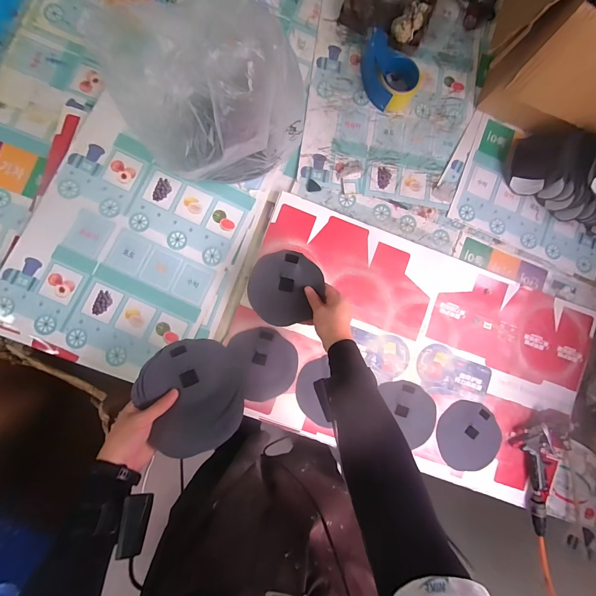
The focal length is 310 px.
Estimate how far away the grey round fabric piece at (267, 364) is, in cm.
63.7
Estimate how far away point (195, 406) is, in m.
0.500
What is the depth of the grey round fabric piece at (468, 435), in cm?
67.3
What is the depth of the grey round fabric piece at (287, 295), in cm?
59.6
